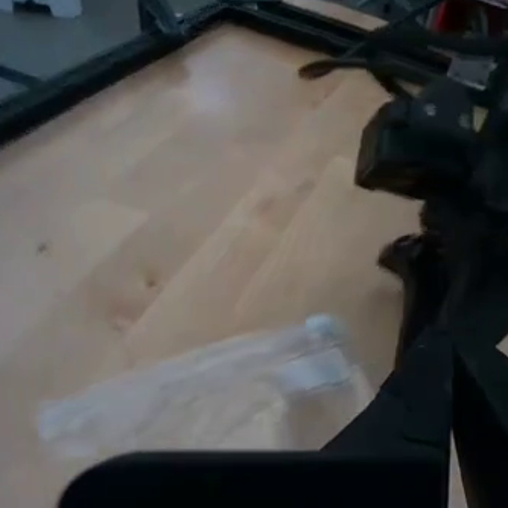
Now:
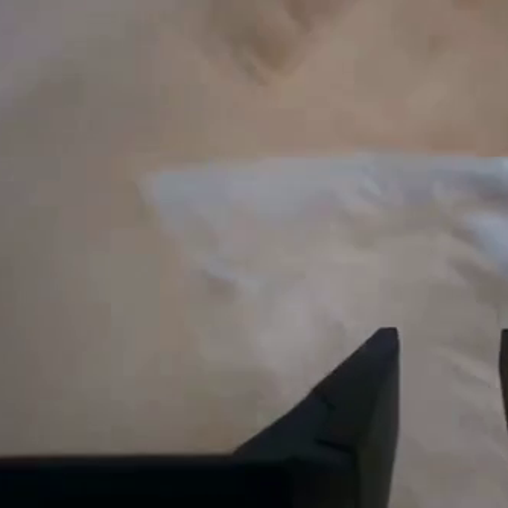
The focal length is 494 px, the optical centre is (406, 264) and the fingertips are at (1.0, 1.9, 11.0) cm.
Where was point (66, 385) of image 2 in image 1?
out of view
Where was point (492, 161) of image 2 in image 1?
[300, 325]
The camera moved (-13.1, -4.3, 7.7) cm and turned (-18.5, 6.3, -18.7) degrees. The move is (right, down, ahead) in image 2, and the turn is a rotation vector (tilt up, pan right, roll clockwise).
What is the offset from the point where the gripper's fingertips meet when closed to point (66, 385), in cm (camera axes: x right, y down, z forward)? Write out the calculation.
Same point in image 1: out of view, so can't triangulate
Depth ≈ 11.6 cm
Right of the camera = (x − centre x) × depth / focal length = (66 − 406) × 11.6 / 494 = -8.0 cm
Down from the camera = (y − centre y) × depth / focal length = (385 − 264) × 11.6 / 494 = 2.8 cm
Offset = (right, down, depth) − fingertips = (-8.0, 2.8, 11.6) − (1.0, 1.9, 11.0) = (-9.0, 0.9, 0.6) cm
Is that point where the fingertips would close? no
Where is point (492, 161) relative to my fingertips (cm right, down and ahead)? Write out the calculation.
Same point in image 1: (300, 325)
Lens distortion: small
With the camera's turn undone = (300, 325) rotated by (18.5, -6.3, 18.7) degrees = (251, 117)
Shift in x = 251 − 492 = -241 px
Pixels from centre = 251 − 406 = -155 px
Depth = (focal length × move right − pixels from centre × move ahead) / shift = (494 × (-13.1) − (-155) × 7.7) / (-241) = (-6471.4 − (-1193.5)) / (-241) = -5277.9 / (-241) = 21.9 cm
Right of the camera = (x − centre x) × depth / focal length = (492 − 406) × 21.9 / 494 = 3.8 cm
Down from the camera = (y − centre y) × depth / focal length = (161 − 264) × 21.9 / 494 = -4.6 cm
Offset = (right, down, depth) − fingertips = (3.8, -4.6, 21.9) − (1.0, 1.9, 11.0) = (2.8, -6.5, 10.9) cm
Is that point where the fingertips would close? no
